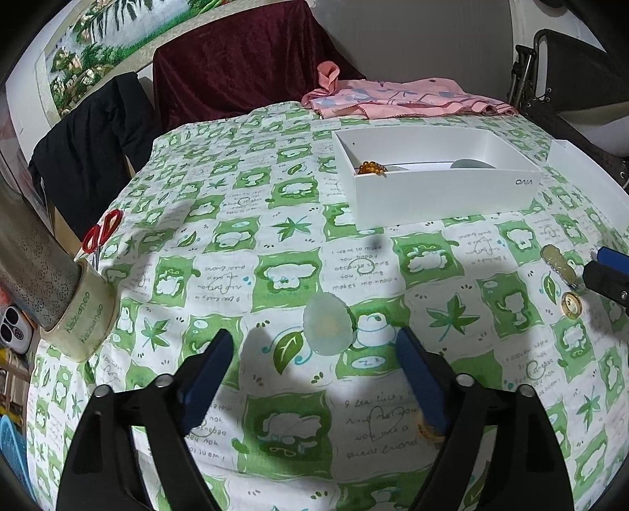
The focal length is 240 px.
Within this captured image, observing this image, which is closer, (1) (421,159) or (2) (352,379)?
(2) (352,379)

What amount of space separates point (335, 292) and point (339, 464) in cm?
9.5

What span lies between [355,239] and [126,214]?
33.6 centimetres

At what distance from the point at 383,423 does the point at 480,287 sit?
0.327 feet

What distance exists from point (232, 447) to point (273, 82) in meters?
0.63

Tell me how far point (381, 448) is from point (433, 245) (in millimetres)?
131

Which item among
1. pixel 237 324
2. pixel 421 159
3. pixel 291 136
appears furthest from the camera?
pixel 291 136

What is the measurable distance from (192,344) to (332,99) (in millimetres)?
480

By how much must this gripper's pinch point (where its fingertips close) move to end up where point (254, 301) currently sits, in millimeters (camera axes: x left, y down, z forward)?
(38, -14, 15)

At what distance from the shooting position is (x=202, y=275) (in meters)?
0.16

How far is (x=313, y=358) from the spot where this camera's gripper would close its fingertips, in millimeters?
17

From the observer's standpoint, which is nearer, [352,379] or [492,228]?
[352,379]

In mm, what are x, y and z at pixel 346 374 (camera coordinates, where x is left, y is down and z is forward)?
(-15, 52, 110)

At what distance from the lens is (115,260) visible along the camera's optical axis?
201 mm

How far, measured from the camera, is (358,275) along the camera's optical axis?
14.8 cm

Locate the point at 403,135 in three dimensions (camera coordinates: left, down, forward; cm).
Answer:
(-8.7, -13.2, 20.4)

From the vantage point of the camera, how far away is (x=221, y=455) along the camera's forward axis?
8.7 centimetres

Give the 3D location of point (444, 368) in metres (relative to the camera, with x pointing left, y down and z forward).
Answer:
(-0.047, 0.037, 0.074)

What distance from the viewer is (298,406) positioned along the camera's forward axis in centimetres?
10.3

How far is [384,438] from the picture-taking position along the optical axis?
0.09 m

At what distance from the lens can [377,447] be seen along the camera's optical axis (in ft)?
0.28

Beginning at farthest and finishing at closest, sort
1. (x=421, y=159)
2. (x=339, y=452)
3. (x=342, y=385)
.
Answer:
(x=421, y=159), (x=342, y=385), (x=339, y=452)

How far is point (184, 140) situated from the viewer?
45.8 cm

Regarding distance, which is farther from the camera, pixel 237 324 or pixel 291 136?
pixel 291 136

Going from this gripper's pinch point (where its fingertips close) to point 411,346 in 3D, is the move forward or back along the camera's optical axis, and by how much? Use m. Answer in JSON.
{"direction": "back", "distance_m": 0.040}

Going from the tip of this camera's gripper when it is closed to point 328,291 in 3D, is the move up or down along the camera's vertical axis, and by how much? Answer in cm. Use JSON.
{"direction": "up", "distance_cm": 2.1}

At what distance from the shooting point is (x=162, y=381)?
0.06 m
